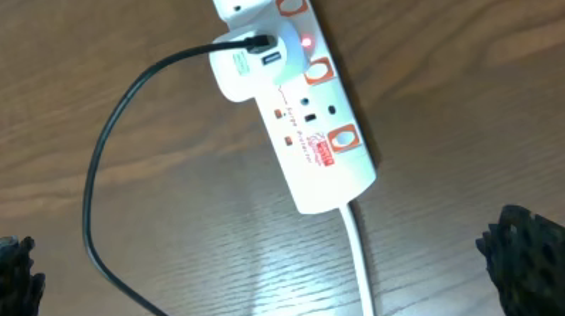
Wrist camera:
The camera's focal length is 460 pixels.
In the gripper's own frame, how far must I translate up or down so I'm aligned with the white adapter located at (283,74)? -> Shift 53 millimetres down.
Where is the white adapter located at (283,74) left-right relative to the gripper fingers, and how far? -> Should be 27 millimetres to the right.
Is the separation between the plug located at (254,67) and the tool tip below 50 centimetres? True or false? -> True.
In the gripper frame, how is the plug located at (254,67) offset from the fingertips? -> It's 7 millimetres to the right, 49 millimetres down and 234 millimetres forward.
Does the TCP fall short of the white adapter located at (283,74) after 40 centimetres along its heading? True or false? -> False.
